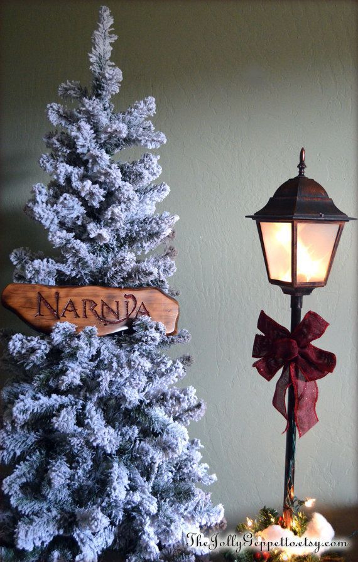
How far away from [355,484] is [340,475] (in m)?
0.06

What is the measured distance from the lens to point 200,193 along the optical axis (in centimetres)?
151

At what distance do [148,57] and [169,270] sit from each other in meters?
0.70

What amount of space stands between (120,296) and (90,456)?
38 centimetres

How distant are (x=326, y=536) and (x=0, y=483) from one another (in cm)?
88

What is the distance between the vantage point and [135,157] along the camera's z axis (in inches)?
58.6

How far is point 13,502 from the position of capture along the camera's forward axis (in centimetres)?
108

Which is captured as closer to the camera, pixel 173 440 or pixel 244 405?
pixel 173 440

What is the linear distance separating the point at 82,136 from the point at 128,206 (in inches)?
7.6

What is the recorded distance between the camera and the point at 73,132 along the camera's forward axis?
112 cm

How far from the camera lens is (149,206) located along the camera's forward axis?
1243 millimetres

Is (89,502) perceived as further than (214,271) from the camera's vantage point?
No

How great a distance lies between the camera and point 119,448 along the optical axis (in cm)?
116

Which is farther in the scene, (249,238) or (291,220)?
(249,238)

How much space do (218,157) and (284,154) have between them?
21 cm

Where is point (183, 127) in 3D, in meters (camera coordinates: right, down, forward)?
(0.01, -0.48, 1.49)

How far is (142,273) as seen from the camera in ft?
3.91

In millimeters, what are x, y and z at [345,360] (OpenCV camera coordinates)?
(532, 253, 1542)

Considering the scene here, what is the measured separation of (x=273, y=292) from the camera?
1.53 m

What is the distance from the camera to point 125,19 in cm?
147

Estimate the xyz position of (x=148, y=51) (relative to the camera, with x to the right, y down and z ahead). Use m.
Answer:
(-0.09, -0.70, 1.47)
